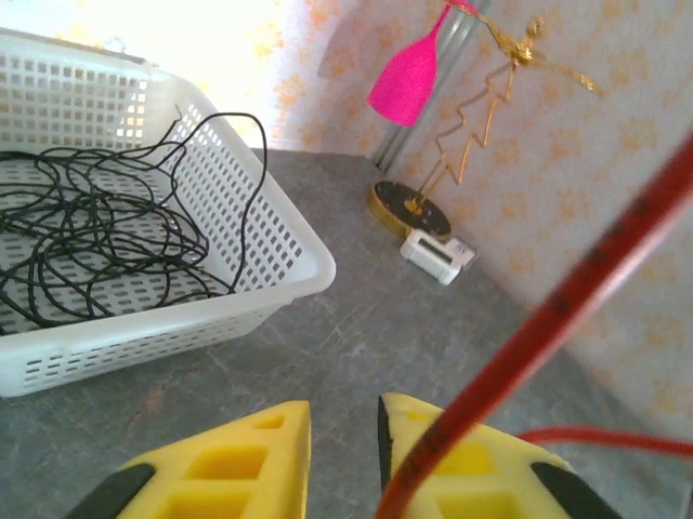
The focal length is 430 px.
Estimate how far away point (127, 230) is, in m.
0.41
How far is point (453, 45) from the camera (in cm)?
74.2
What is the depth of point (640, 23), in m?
0.57
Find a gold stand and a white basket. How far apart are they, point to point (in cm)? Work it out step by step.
Gold stand: at (393, 202), depth ≈ 70.3 cm
White basket: at (66, 96), depth ≈ 43.3 cm
Gap in the image plane ≈ 37.5 cm
Depth gap = 70.3 - 43.3 = 27.0 cm
Distance = √(gap in the image plane² + depth gap²) = √(37.5² + 27.0²) = 46.2 cm
